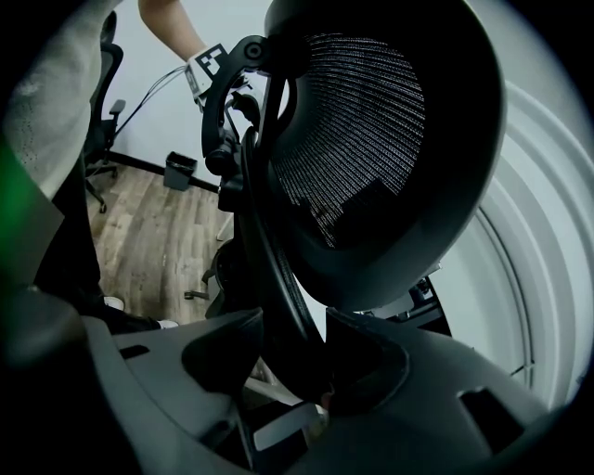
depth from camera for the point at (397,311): around 24.7 inches
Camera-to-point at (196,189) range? around 49.2 inches
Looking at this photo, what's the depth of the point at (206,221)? around 46.1 inches
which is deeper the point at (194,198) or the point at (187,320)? the point at (194,198)
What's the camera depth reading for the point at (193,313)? around 28.3 inches
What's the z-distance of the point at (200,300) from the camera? around 31.3 inches
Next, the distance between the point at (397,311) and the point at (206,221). around 63.2 inches
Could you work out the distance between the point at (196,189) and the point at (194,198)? around 5.4 inches
